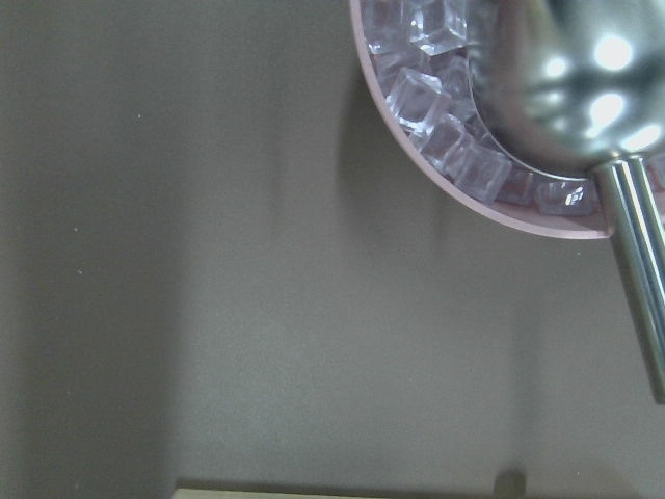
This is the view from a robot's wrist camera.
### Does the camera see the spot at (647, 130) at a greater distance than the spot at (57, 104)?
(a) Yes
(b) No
b

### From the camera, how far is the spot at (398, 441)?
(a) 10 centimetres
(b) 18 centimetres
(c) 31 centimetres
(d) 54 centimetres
c

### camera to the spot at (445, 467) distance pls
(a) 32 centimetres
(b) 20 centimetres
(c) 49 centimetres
a

